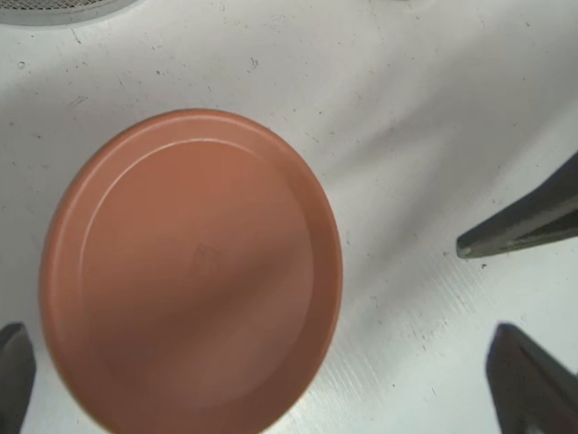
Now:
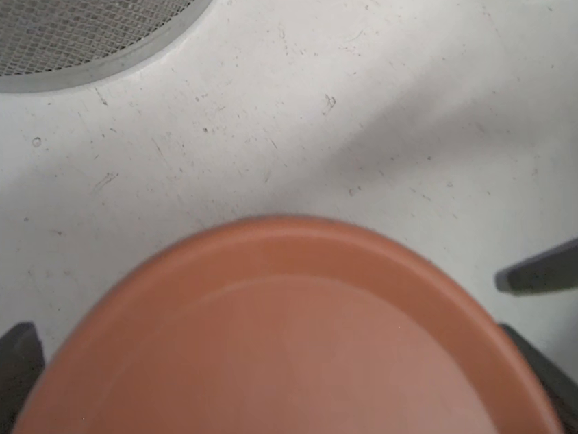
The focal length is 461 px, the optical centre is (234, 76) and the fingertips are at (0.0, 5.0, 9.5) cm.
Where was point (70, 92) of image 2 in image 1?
[50, 29]
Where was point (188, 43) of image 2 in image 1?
[149, 3]
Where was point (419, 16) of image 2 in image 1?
[325, 9]
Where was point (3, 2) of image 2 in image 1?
out of view
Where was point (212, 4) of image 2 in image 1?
out of view
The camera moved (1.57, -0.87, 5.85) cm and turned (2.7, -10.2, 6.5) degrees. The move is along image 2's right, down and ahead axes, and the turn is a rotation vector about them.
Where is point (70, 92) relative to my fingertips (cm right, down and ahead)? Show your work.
Same point in image 1: (50, 29)
Lens distortion: small
Corrected for the turn = (50, 29) rotated by (-2.7, 10.2, -6.5) degrees = (137, 68)
Parallax in x = 137 - 70 = 67 px
Pixels from centre = 137 - 234 = -97 px
Depth = (focal length · move right - pixels from centre · move ahead) / parallax = (461 · 1.57 - (-97) · 5.85) / 67 = (723.77 - (-567.45)) / 67 = 1291.22 / 67 = 19.3 cm
Right of the camera = (x - centre x) · depth / focal length = (70 - 234) · 19.3 / 461 = -6.9 cm
Down from the camera = (y - centre y) · depth / focal length = (92 - 76) · 19.3 / 461 = 0.7 cm
From the fingertips = (right, down, depth) - fingertips = (-6.9, 0.7, 19.3) - (0.0, 5.0, 9.5) = (-6.9, -4.3, 9.8) cm
Between the fingers? no
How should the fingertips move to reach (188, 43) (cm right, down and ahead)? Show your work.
Same point in image 1: (149, 3)
Lens distortion: small
Corrected for the turn = (149, 3) rotated by (-2.7, 10.2, -6.5) degrees = (226, 31)
Parallax in x = 226 - 188 = 38 px
Pixels from centre = 226 - 234 = -8 px
Depth = (focal length · move right - pixels from centre · move ahead) / parallax = (461 · 1.57 - (-8) · 5.85) / 38 = (723.77 - (-46.8)) / 38 = 770.57 / 38 = 20.3 cm
Right of the camera = (x - centre x) · depth / focal length = (188 - 234) · 20.3 / 461 = -2.0 cm
Down from the camera = (y - centre y) · depth / focal length = (43 - 76) · 20.3 / 461 = -1.5 cm
From the fingertips = (right, down, depth) - fingertips = (-2.0, -1.5, 20.3) - (0.0, 5.0, 9.5) = (-2.0, -6.5, 10.8) cm
Between the fingers? no
